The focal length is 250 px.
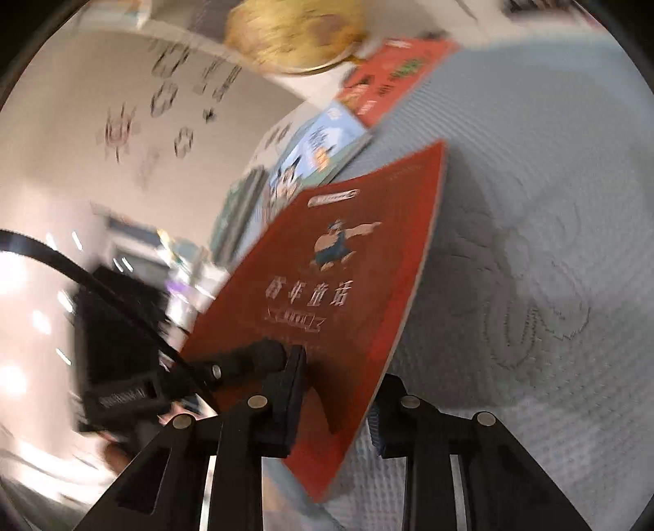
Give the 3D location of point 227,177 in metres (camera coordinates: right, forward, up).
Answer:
(-0.681, 1.463, 0.744)

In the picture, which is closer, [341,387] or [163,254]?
[341,387]

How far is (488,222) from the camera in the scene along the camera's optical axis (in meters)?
0.12

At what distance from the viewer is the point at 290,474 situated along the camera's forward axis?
18.1 cm

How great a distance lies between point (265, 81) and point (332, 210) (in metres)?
1.98

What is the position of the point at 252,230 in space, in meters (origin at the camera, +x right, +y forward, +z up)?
(-0.136, 0.422, 0.103)

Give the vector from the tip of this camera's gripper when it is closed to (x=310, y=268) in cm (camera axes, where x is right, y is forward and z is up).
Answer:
(-1.5, 4.6, 5.1)

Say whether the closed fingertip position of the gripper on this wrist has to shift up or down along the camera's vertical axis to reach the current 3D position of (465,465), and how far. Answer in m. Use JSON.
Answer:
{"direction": "down", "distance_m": 0.020}

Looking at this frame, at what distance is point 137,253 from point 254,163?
14.952ft

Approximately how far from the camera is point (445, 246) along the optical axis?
14.2 cm

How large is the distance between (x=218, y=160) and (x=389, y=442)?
5.818 ft

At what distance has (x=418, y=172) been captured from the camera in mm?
157

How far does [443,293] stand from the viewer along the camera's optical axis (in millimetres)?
135

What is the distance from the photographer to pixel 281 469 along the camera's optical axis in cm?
19.2

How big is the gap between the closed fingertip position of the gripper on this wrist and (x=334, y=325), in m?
0.02

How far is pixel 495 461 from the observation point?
0.158 ft

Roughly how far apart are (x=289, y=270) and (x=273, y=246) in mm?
41

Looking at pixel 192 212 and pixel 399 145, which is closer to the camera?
pixel 399 145

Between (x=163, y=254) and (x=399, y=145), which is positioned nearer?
(x=399, y=145)

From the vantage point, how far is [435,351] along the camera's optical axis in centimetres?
12.9

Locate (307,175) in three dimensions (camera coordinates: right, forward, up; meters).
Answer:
(-0.029, 0.305, 0.150)

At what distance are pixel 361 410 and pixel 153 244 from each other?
16.891 ft

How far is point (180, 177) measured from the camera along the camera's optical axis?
4.201ft

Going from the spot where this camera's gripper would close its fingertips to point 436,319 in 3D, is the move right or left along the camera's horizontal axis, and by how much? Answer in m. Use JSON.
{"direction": "right", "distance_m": 0.060}

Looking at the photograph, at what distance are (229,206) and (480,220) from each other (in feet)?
1.71

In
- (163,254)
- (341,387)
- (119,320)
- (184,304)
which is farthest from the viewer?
(163,254)

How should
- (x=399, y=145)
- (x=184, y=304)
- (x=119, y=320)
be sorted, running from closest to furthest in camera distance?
(x=119, y=320), (x=399, y=145), (x=184, y=304)
